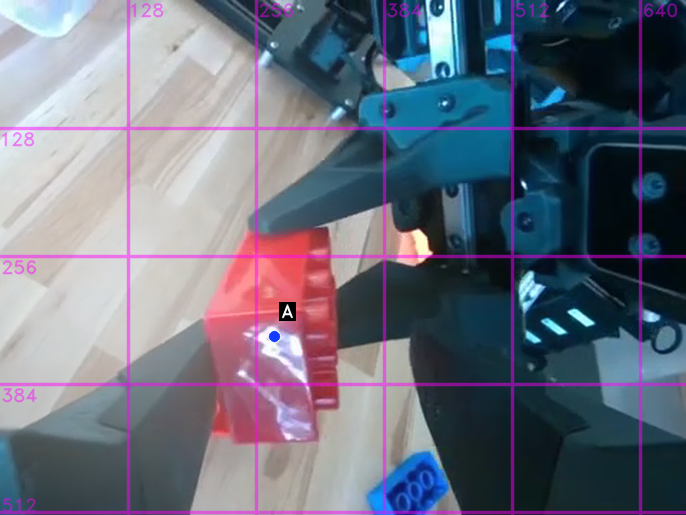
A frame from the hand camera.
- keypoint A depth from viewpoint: 4 inches
